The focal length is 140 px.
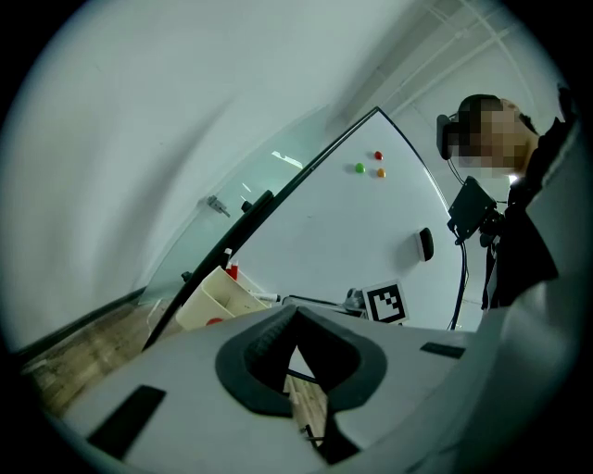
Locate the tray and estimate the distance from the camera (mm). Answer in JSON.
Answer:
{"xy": [215, 301], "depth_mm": 170}

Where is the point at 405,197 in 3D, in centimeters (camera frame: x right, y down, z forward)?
(35.7, -12.5, 38.1)

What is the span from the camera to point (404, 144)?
1.305 ft

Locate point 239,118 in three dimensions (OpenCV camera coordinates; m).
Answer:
(-0.263, -0.550, 0.512)

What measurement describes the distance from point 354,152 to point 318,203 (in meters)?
0.20

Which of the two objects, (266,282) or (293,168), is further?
(293,168)

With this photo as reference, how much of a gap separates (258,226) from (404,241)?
429 millimetres

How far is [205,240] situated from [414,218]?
119.3cm

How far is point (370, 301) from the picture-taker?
17.0 centimetres

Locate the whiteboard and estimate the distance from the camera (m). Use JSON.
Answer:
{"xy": [371, 223], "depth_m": 0.347}

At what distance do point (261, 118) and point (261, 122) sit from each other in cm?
3.3

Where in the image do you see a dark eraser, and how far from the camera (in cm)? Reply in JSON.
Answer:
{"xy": [425, 245], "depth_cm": 36.2}

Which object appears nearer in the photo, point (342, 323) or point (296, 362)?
point (342, 323)

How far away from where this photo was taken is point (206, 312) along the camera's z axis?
0.17m

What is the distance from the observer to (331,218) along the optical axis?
1.059 ft

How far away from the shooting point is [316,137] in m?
1.27

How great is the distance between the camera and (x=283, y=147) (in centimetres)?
107.8

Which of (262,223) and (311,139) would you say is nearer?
(262,223)

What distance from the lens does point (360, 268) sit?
1.105 feet

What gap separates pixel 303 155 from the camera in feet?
4.11
